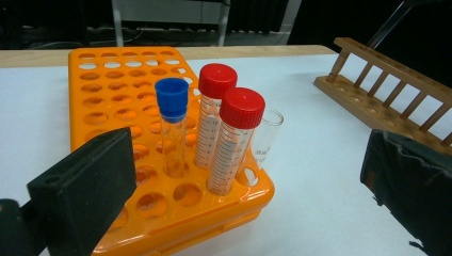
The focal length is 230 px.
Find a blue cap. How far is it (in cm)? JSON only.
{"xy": [172, 88], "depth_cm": 11.5}
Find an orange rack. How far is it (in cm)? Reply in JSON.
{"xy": [173, 216], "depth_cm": 13.6}
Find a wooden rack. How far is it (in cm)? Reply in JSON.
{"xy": [374, 111], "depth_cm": 35.5}
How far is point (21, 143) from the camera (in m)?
0.21
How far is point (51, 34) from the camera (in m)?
1.62
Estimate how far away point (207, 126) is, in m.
0.14
